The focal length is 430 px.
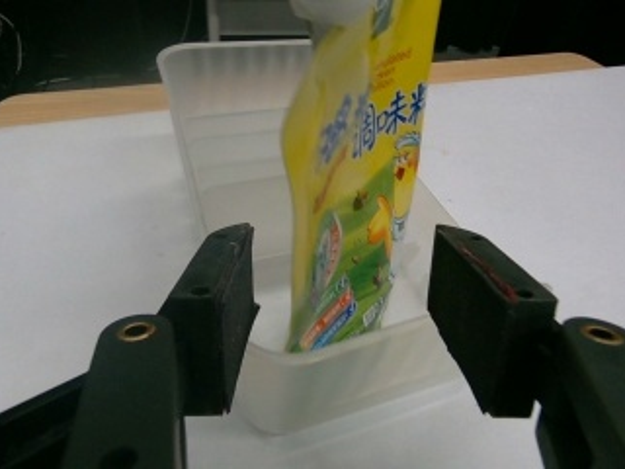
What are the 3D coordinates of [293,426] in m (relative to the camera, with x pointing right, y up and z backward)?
(-0.009, -0.089, -0.196)

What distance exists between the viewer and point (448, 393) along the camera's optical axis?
224 millimetres

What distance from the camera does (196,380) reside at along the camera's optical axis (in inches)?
2.98

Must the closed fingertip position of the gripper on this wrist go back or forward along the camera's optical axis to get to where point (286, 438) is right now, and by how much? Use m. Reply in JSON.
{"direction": "forward", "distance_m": 0.085}

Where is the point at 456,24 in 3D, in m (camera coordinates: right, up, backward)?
(0.745, 1.092, -2.210)

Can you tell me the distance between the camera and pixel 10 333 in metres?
0.220

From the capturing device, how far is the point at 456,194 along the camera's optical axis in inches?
13.65

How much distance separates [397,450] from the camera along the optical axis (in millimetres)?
201

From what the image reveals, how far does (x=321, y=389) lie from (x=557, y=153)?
0.360 m

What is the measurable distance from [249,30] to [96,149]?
5.003ft

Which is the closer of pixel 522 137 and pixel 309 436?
pixel 309 436

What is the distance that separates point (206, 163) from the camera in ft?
0.908

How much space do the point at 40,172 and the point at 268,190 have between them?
0.570 feet

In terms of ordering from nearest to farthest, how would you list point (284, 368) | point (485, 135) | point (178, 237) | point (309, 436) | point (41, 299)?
point (284, 368) → point (309, 436) → point (41, 299) → point (178, 237) → point (485, 135)

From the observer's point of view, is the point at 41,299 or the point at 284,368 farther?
the point at 41,299

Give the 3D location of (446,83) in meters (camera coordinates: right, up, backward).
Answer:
(0.155, 0.176, -0.496)

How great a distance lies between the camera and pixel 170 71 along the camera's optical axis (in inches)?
10.33

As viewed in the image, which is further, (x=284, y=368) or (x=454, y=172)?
(x=454, y=172)

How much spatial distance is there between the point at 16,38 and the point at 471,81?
5.150 feet

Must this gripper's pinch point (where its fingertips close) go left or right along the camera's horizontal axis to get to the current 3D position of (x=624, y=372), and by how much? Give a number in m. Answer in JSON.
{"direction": "right", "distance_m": 0.036}

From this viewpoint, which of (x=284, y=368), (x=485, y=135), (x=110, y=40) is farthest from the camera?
(x=110, y=40)

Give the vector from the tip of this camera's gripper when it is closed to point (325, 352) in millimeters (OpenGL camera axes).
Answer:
(-2, -36, -42)

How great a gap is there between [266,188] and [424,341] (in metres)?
0.163

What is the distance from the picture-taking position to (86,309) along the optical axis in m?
0.235

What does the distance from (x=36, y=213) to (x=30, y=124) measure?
15.4cm

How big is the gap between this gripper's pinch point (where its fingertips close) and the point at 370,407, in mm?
129

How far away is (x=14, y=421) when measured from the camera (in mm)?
59
